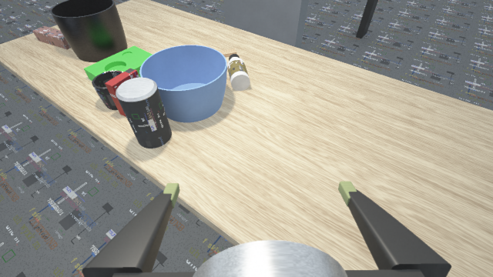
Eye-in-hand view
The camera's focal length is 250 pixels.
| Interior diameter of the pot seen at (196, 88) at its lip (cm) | 17.0 |
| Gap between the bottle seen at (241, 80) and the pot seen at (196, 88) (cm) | 2.0 |
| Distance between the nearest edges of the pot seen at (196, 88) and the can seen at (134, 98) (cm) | 0.7 |
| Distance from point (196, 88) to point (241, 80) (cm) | 15.9 |
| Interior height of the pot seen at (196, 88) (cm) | 9.1 |
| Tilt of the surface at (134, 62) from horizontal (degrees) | 0 |
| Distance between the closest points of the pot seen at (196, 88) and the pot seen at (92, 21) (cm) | 22.5 |
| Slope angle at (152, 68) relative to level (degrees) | 84 |
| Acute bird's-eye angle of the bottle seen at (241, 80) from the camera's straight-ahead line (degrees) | 10 |
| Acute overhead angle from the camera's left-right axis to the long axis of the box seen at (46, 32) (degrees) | 26 |
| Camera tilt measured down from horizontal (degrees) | 47 |
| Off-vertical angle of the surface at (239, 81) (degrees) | 0 |
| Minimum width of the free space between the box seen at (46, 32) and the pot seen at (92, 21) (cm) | 2.5 |
